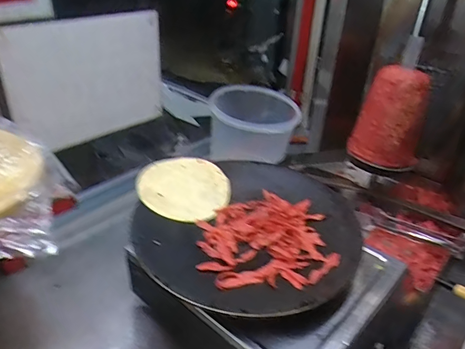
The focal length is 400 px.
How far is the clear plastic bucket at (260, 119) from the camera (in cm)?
97.5
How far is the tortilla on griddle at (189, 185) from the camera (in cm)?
65.4
